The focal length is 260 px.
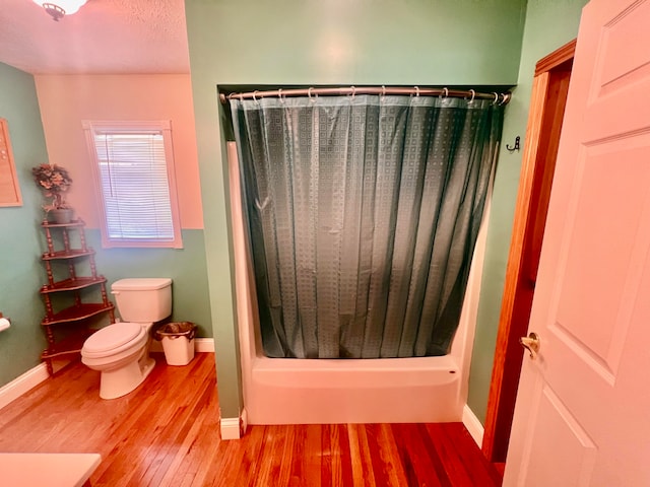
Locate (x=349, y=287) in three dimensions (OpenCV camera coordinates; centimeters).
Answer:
(15, 26, 152)

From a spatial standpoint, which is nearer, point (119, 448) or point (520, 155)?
point (520, 155)

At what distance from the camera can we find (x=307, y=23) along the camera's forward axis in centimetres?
119

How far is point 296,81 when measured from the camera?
49.3 inches

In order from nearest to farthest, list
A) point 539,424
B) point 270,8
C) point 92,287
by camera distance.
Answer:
1. point 539,424
2. point 270,8
3. point 92,287

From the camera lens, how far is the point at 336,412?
64.1 inches

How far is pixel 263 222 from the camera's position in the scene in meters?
1.46

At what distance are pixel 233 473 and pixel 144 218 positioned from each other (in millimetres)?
1974

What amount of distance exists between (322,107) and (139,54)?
4.68 feet

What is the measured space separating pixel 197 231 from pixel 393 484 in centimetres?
219

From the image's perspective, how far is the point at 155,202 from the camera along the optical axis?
2.18 m

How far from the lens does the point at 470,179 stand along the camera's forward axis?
1.41 meters

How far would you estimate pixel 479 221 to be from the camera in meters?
1.48

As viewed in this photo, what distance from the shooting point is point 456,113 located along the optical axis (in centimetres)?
131

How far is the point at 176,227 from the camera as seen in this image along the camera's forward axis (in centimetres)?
220

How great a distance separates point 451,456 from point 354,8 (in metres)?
2.40

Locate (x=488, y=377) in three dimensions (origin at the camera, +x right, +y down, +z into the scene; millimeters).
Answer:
(933, 770, 1460)

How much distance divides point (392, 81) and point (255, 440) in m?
2.15

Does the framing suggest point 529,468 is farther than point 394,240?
No

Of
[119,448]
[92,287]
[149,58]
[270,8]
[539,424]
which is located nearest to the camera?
[539,424]

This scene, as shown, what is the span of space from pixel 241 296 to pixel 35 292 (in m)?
1.77

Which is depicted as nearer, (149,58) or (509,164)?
(509,164)

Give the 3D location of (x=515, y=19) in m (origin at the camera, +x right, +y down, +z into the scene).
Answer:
(0.91, -1.07, 1.21)
